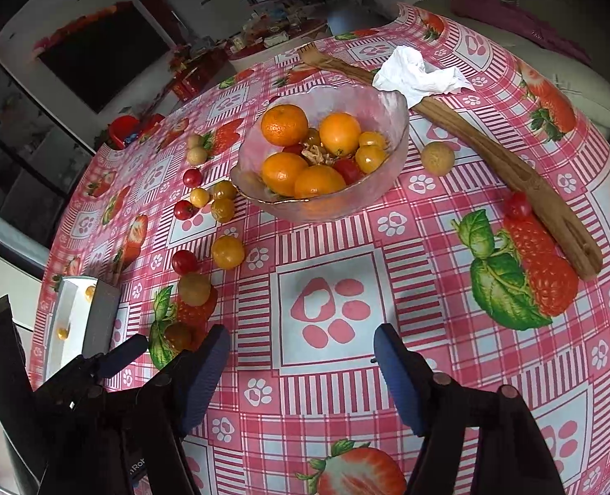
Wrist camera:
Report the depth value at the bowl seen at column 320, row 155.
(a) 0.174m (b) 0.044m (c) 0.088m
a
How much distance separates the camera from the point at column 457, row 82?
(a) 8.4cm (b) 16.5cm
b
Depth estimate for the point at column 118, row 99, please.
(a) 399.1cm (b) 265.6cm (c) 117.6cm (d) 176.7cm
d
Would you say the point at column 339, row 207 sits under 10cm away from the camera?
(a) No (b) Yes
a
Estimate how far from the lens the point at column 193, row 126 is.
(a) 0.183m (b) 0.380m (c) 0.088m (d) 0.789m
b
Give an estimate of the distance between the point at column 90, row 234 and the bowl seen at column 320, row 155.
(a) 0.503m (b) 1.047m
a
